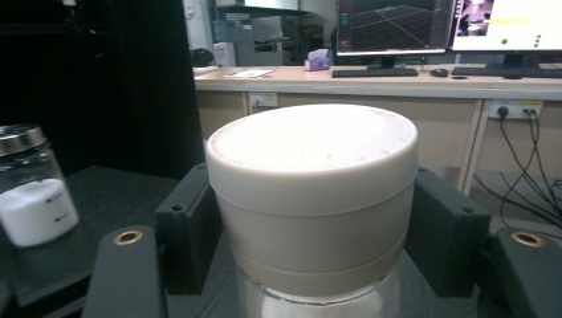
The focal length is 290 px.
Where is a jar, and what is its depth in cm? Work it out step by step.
Position in the image: (31, 190)
Edges: (39, 126), (39, 244)
Apparent size = 244 - 126 = 118 px
True size ≈ 10.4 cm
Distance = focal length · true size / apparent size = 290 · 10.4 / 118 = 25.6 cm
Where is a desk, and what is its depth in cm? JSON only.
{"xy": [370, 80], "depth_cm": 139.9}
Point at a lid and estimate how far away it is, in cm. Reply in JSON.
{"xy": [312, 192], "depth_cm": 6.0}
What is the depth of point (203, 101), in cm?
186.3
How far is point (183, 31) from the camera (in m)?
1.432
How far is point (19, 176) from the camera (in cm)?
23.1
